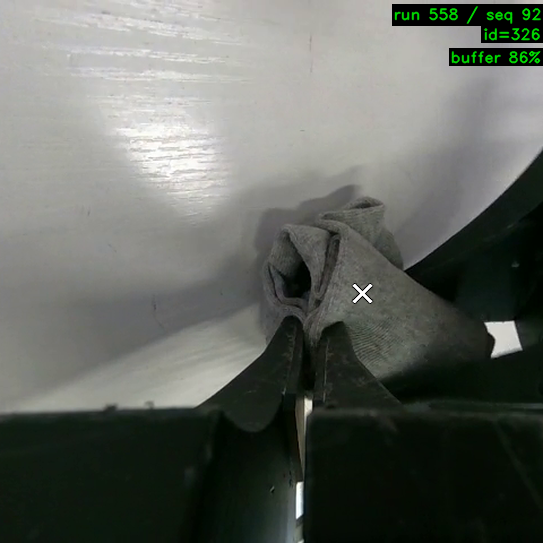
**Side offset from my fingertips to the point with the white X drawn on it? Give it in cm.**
right 1.5

